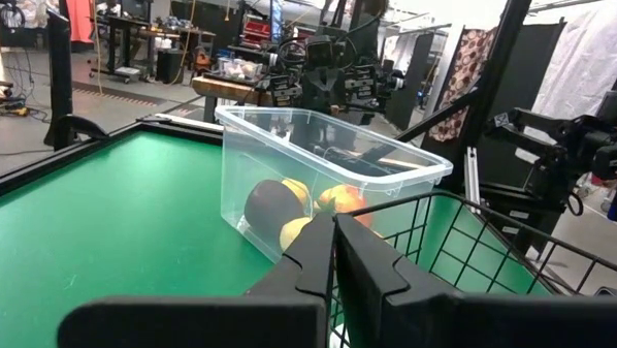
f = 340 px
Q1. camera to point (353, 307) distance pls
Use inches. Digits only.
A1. 3

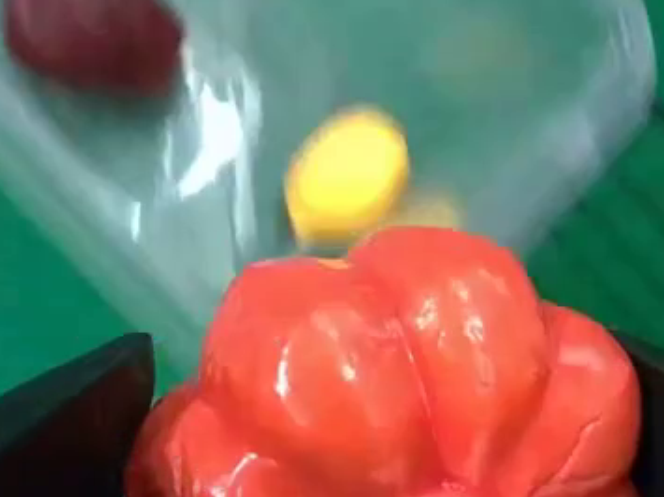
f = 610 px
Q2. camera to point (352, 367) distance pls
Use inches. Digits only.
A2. 3

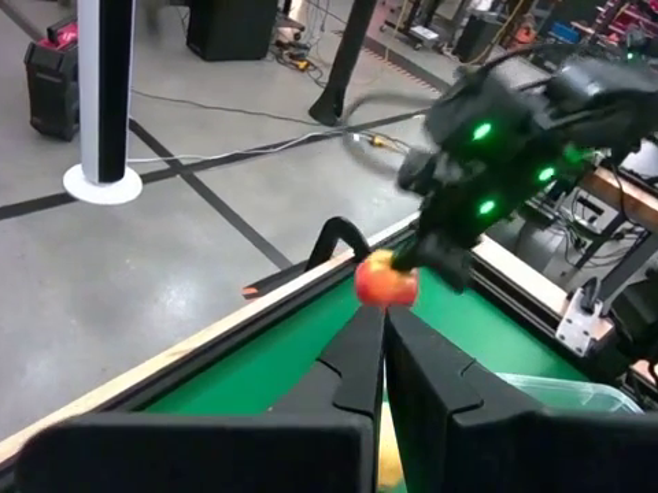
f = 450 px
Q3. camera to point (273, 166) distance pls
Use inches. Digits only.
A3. 97

